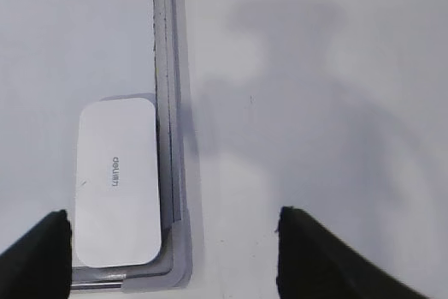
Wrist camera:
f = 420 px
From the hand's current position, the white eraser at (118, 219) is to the left.
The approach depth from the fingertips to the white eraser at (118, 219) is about 14.7 cm.
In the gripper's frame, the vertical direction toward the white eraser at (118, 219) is down.
